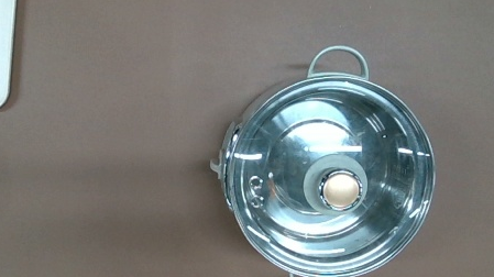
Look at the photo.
Q1. From this photo, how wide is the pot at column 324, row 167, in centimeters?
A1. ~24.3 centimetres

